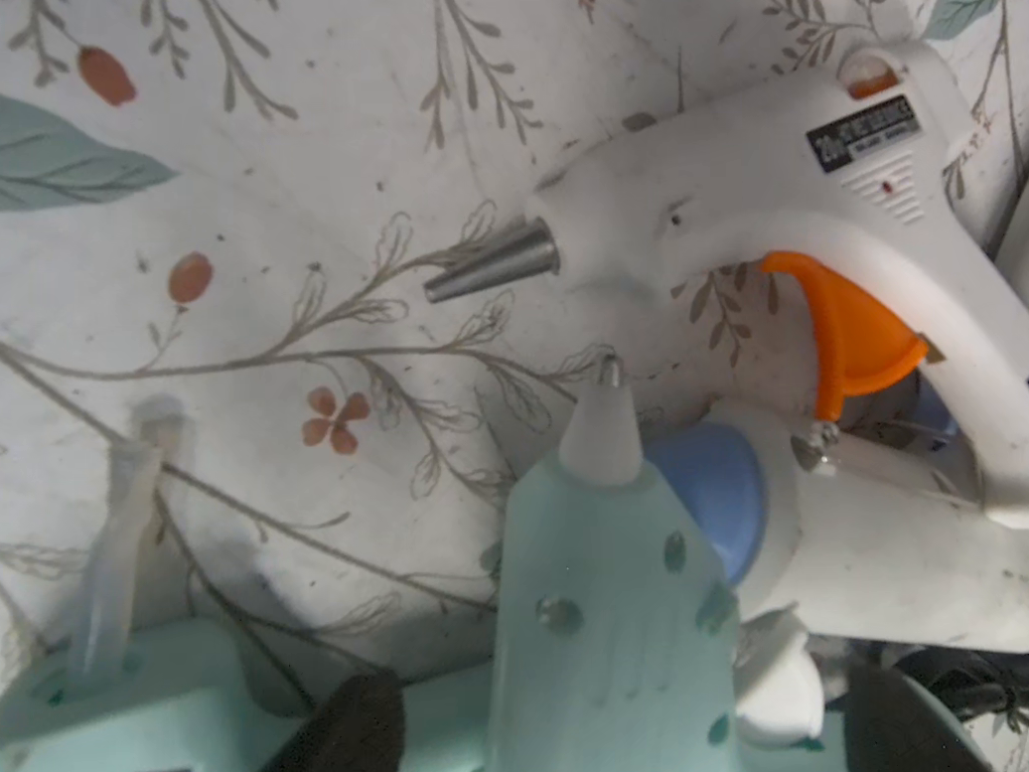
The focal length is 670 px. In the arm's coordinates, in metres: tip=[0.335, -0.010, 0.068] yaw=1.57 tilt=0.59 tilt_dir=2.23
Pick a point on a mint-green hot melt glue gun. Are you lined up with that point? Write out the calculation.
Mint-green hot melt glue gun: at (611, 662)
Where the gripper would land: (613, 703)
Error right in the image: about 0.000 m
Error up in the image: about 0.006 m
Image right, in the arm's axes = (cos(yaw), sin(yaw)) = (cos(1.57), sin(1.57)) = (0.001, 1.000)
Image up, in the arm's axes = (-sin(yaw), cos(yaw)) = (-1.000, 0.001)
Move = error right * image right + error up * image up = 0.000 * (0.001, 1.000) + 0.006 * (-1.000, 0.001) = (-0.006, 0.000) m
Goal = tip + move = (0.335, -0.010) + (-0.006, 0.000) = (0.329, -0.010) m
Distance to move = sqrt((-0.006)^2 + 0.000^2) = 0.006 m
Lined up (within 0.02 m)? 0.006 < 0.02, so yes
